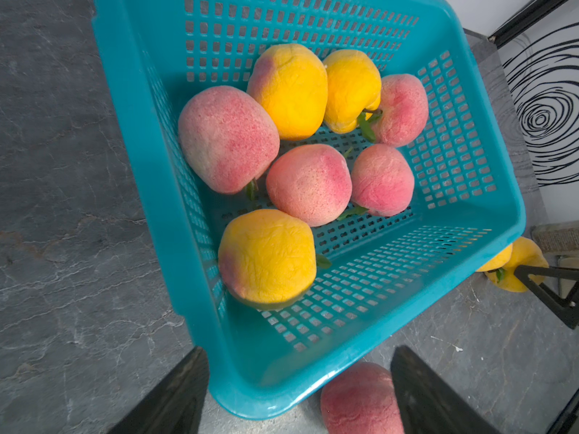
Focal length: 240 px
Input: Which is farther from the spot the photo was taken from, the point at 16,366 or the point at 306,378?
Output: The point at 16,366
Input: Which is farther from the spot the photo was taken from, the point at 115,77 or the point at 92,396?
Output: The point at 92,396
Input: Which is farther from the spot the photo was taken from, the point at 359,338 or the point at 501,355?
Output: The point at 501,355
Input: 40 cm: is the point at 28,239 farther than that from the camera?
Output: No
